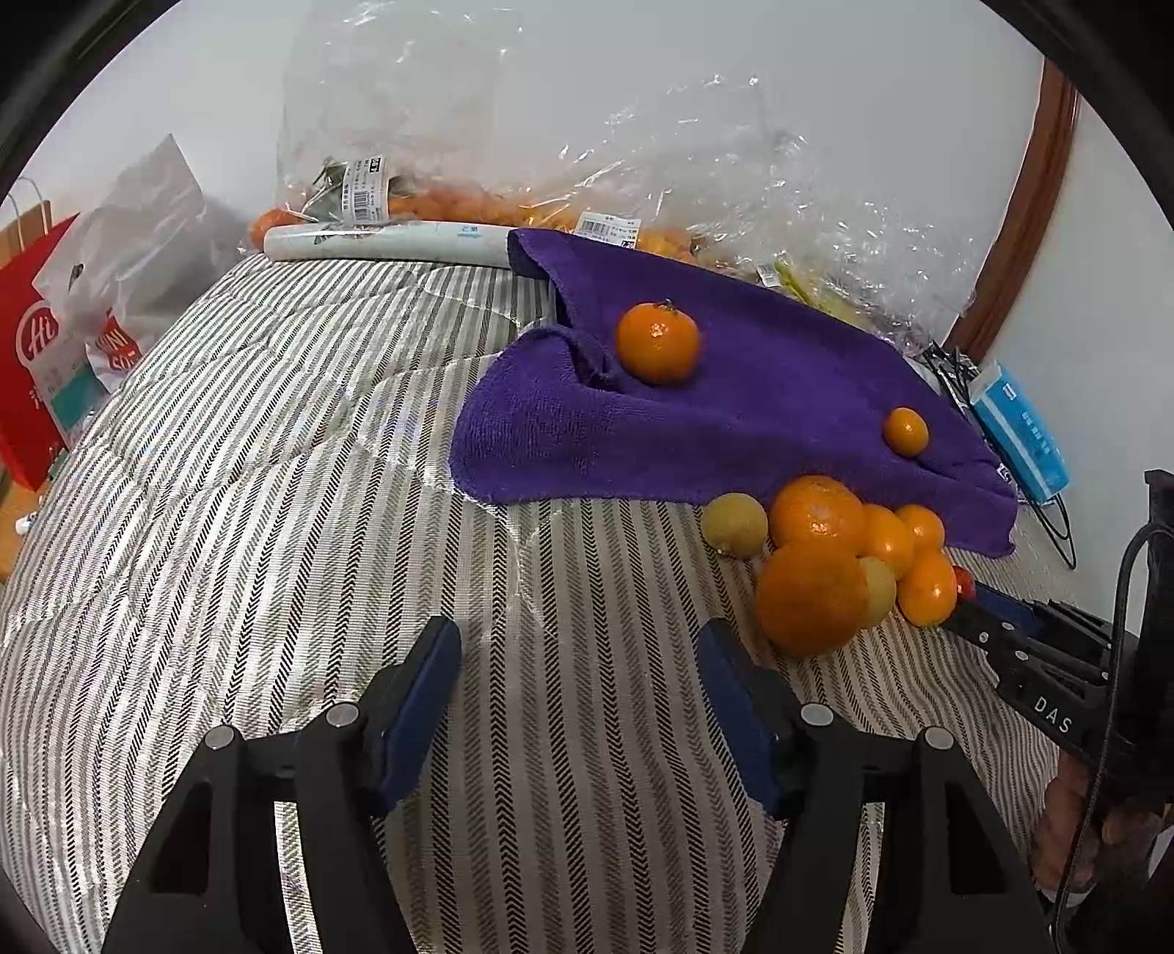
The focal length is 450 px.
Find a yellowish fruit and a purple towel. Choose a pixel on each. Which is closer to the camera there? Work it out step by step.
Yellowish fruit: pixel (735, 518), depth: about 15.5 cm
Purple towel: pixel (792, 392), depth: about 26.5 cm
Comparison: 15.5 < 26.5
Closer: yellowish fruit
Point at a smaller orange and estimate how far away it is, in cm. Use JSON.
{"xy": [907, 432], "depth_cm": 24.1}
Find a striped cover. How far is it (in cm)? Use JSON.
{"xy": [254, 531], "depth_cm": 12.5}
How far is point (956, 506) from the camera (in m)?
0.20
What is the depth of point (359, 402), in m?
0.18
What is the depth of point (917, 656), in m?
0.15
